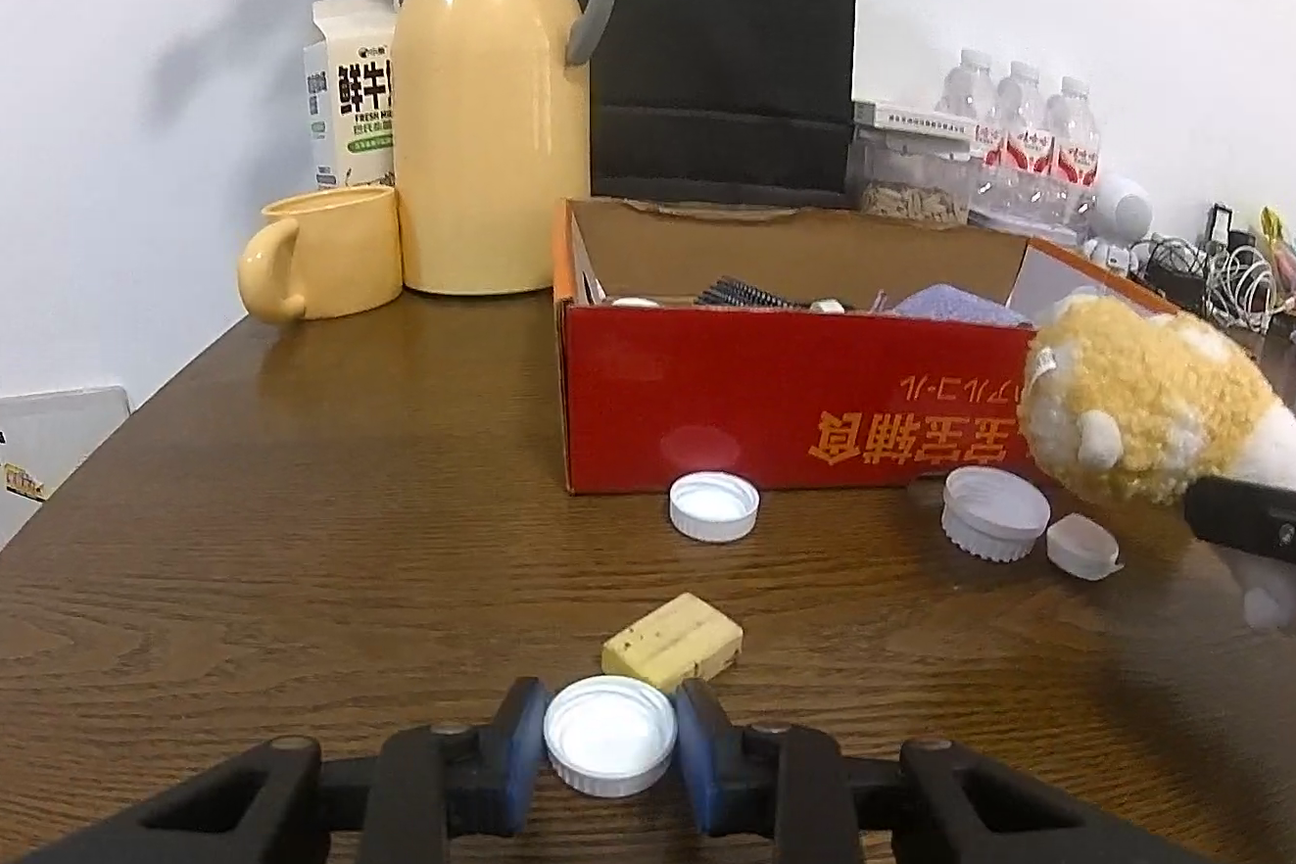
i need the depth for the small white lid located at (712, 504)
0.241m
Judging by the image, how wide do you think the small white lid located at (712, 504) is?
0.030m
